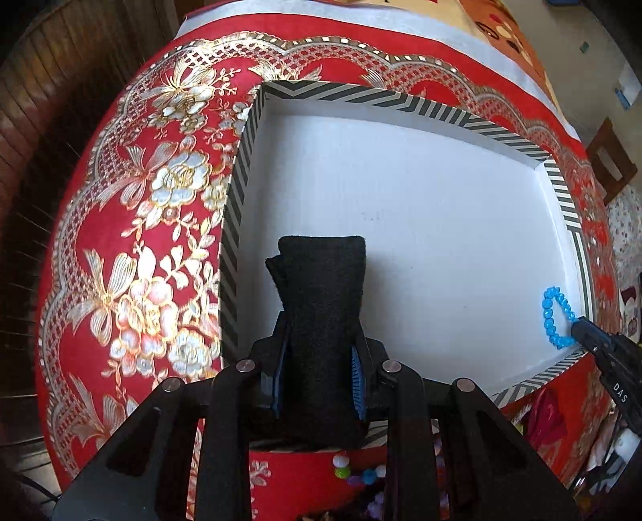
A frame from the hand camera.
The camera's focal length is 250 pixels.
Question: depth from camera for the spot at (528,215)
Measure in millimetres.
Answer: About 181 mm from the camera.

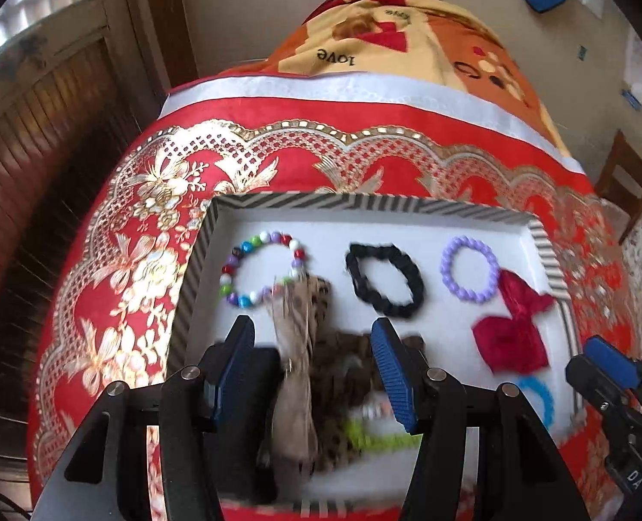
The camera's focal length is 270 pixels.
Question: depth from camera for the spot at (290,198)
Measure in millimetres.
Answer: About 214 mm from the camera.

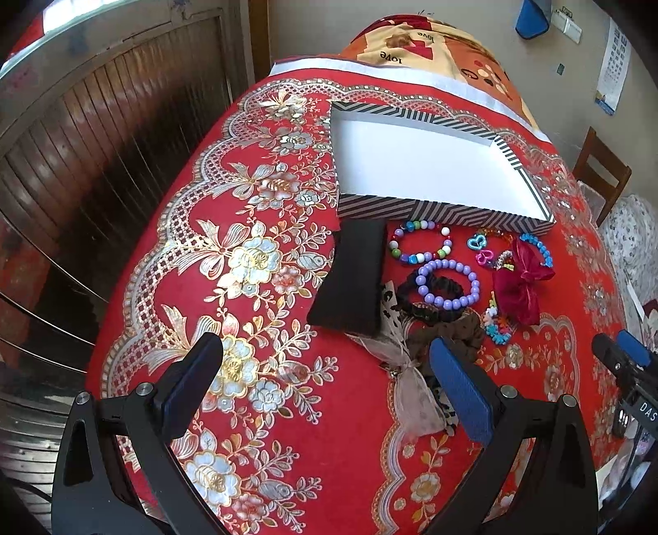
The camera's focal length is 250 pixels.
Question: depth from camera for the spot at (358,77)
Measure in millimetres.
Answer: About 399 mm from the camera.

